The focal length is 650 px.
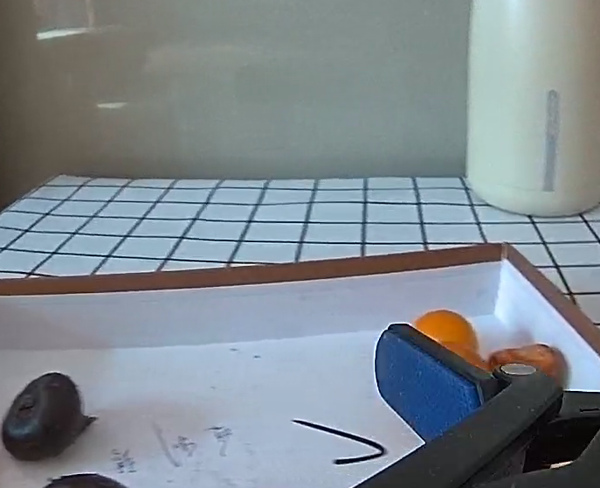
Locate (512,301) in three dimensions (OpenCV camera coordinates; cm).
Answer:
(12.3, 3.4, 36.2)

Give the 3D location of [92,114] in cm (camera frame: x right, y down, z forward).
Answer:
(-22.4, -14.0, 67.4)

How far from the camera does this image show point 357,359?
34.8 centimetres

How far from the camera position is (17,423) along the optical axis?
0.26 m

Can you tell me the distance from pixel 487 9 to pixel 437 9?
11.2 cm

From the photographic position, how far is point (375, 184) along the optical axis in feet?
2.03

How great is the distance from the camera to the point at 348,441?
289mm

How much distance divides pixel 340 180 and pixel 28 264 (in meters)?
0.30

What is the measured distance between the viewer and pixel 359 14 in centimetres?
60.8

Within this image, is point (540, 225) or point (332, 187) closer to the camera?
point (540, 225)

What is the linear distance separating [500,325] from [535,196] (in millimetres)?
184

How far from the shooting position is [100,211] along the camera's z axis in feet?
1.88

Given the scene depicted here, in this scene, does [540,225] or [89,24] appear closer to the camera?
[540,225]

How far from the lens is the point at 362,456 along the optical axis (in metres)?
0.28

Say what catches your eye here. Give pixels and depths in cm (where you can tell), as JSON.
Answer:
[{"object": "cream thermos jug", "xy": [545, 58], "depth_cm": 47.5}, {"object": "orange fruit", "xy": [446, 326]}, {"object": "shallow white box", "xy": [567, 311], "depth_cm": 30.9}, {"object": "dark dried fruit", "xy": [43, 416], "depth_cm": 26.2}]

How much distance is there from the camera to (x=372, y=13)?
606 millimetres

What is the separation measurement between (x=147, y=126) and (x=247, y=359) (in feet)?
1.30
